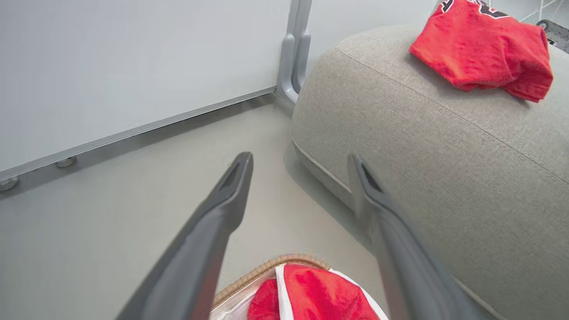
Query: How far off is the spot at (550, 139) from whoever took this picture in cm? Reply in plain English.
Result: In camera coordinates, the spot at (550, 139) has a depth of 26.2 cm.
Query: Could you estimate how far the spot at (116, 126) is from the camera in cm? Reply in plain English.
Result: The depth of the spot at (116, 126) is 48.1 cm.
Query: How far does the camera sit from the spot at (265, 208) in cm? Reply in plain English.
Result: Seen from the camera, the spot at (265, 208) lies at a depth of 52.3 cm.
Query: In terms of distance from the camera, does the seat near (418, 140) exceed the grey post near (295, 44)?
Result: no
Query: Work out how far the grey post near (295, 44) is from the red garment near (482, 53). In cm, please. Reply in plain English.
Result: From the grey post near (295, 44) to the red garment near (482, 53) it is 48.7 cm.
